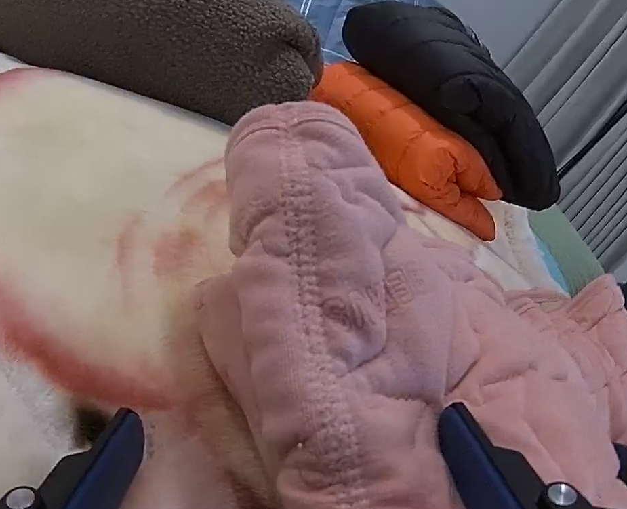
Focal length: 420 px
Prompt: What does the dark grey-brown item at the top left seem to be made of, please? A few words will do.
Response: Fluffy fleece fabric

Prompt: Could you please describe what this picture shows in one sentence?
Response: A gripper is positioned over a pink quilted garment on a soft cream and red patterned blanket, with folded orange, black and dark grey-brown items behind it.

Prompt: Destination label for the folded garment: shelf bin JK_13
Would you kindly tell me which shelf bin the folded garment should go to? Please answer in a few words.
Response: Shelf bin JK_13

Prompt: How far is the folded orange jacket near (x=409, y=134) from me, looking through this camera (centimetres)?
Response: About 43 cm.

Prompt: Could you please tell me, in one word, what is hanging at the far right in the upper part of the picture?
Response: Curtain

